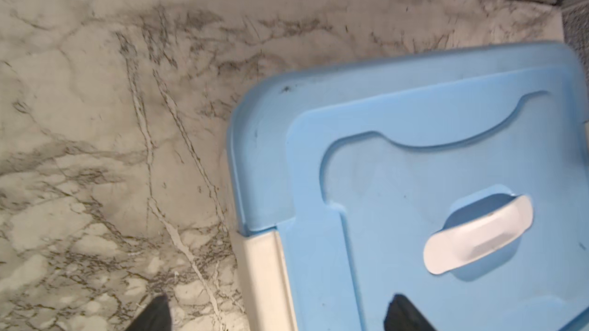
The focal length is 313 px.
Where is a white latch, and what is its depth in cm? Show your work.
Position in the image: (263, 285)
Edges: (249, 323), (293, 314)
Span in pixels = sqrt((293 - 249)^2 + (323 - 314)^2) = 45 px
Actual span: about 2.3 cm
Distance = focal length * actual span / span in pixels = 313 * 2.3 / 45 = 16.0 cm
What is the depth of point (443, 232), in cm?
20.2
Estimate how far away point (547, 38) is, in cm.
57.8
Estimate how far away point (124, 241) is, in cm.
29.2
